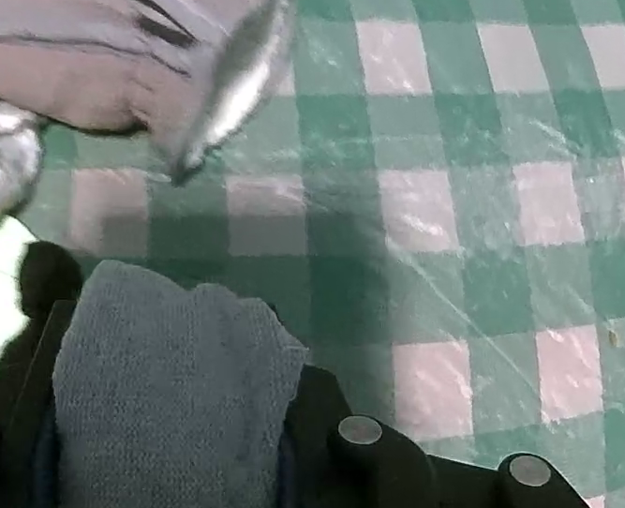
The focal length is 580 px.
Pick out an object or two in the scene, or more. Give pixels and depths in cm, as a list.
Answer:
- folded grey cloth [170, 413]: 8.7 cm
- green checked table [468, 152]: 23.1 cm

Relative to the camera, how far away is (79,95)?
0.18 meters

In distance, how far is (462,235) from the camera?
0.22m

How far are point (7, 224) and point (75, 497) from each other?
0.470 feet

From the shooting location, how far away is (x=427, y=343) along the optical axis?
20.8 cm

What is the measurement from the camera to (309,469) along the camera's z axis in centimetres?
8.1

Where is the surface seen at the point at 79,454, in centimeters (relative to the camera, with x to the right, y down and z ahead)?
(-3.4, 3.2, 8.1)

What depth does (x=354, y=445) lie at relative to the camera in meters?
0.08

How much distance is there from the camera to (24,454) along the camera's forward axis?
0.235 ft

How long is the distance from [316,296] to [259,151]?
2.35 inches

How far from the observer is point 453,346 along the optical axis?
0.21 metres

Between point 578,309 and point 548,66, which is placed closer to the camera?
point 578,309

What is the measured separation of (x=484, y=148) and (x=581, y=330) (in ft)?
0.28

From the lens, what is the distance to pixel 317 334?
0.20 m

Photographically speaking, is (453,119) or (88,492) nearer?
(88,492)

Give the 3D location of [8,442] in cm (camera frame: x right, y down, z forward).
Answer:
(-4.2, 2.9, 7.3)

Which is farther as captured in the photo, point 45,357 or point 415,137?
point 415,137

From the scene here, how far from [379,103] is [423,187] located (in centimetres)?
3.9
